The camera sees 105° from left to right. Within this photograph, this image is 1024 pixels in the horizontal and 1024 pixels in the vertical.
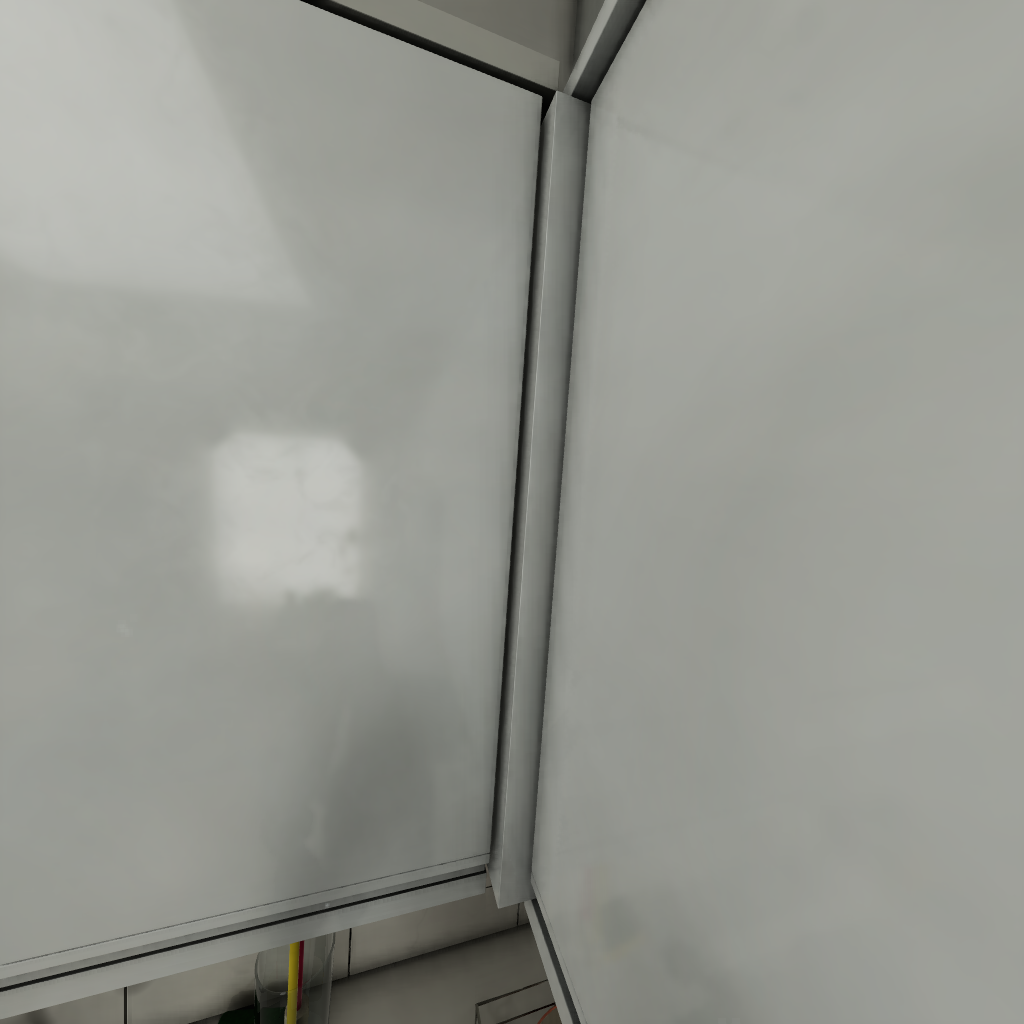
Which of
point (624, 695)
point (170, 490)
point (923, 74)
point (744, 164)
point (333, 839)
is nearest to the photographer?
point (923, 74)

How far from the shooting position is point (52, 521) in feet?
0.864

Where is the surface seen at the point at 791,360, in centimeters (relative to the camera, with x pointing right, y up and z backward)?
(10.7, 5.8, -15.0)

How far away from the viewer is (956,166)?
10.8 centimetres

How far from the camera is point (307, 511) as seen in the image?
1.015 feet

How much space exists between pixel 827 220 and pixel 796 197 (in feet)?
0.068

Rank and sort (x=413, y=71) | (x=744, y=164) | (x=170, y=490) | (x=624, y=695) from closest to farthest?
(x=744, y=164)
(x=624, y=695)
(x=170, y=490)
(x=413, y=71)

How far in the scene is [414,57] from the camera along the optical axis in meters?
0.303

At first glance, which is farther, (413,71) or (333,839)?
(333,839)

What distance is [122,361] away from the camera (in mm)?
267

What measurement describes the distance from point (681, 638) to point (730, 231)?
0.195 meters

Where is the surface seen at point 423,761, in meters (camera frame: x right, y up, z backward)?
(-0.080, -0.227, -0.357)

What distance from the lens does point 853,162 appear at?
133mm

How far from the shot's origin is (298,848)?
0.331m

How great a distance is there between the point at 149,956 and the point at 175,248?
547 mm

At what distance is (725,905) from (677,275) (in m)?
0.300

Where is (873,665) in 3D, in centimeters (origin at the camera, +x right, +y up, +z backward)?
(11.2, -4.7, -12.1)

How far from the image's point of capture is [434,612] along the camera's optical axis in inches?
13.68

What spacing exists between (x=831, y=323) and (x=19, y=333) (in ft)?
1.452

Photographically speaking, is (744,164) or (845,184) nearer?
(845,184)

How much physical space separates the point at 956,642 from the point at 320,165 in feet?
1.419

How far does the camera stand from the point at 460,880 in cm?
39.7

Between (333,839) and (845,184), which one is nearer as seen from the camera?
(845,184)
